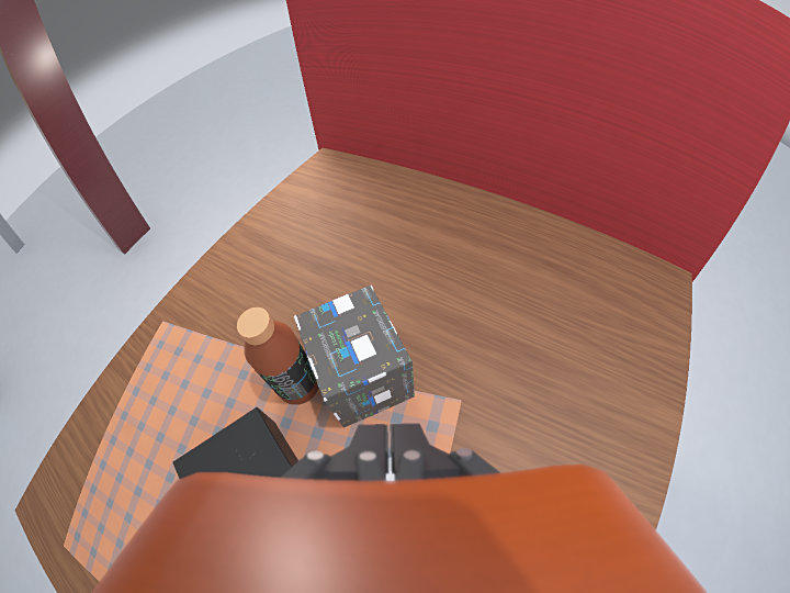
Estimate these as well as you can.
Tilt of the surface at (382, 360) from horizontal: 0°
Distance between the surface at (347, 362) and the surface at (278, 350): 0.06 m
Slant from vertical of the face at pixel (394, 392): 0°
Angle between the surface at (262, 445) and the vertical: 90°
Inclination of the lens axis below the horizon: 54°
